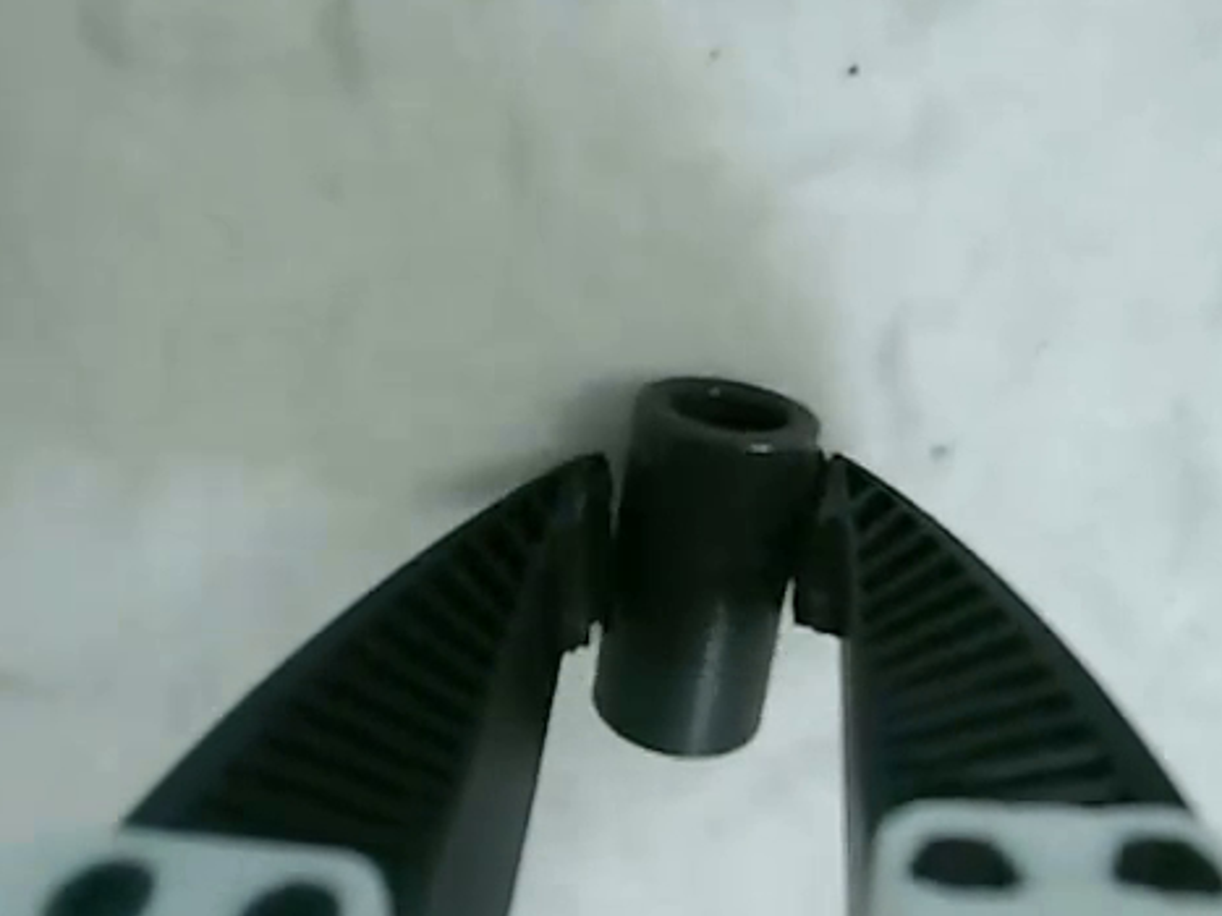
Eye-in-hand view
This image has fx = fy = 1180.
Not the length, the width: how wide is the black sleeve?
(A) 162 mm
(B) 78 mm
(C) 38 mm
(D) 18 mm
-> (D)
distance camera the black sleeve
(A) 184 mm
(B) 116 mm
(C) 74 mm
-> (B)
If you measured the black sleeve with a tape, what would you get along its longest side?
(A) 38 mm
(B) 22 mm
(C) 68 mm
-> (A)
